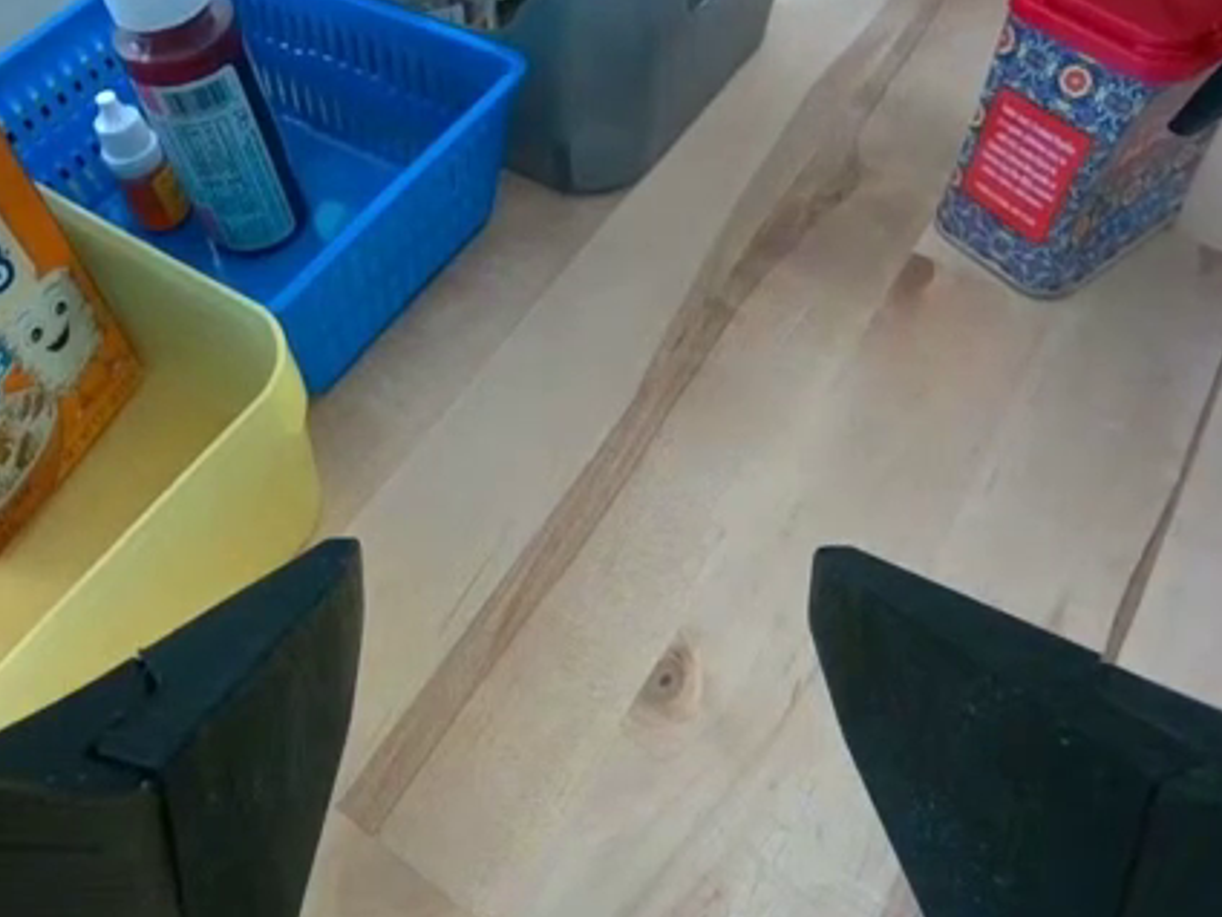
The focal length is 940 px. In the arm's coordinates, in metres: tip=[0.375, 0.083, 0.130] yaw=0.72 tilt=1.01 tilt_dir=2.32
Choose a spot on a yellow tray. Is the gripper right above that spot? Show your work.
Yellow tray: at (7, 569)
Spot straight below the gripper: (580, 840)
Error right in the image ≈ -0.153 m
Error up in the image ≈ 0.070 m
Image right, in the arm's axes = (cos(yaw), sin(yaw)) = (cos(0.72), sin(0.72)) = (0.752, 0.659)
Image up, in the arm's axes = (-sin(yaw), cos(yaw)) = (-0.659, 0.752)
Move = error right * image right + error up * image up = -0.153 * (0.752, 0.659) + 0.070 * (-0.659, 0.752) = (-0.161, -0.048) m
New position = tip + move = (0.375, 0.083) + (-0.161, -0.048) = (0.214, 0.035) m
Distance to move = sqrt((-0.161)^2 + (-0.048)^2) = 0.168 m
Lined up (within 0.02 m)? 0.168 >= 0.02, so no
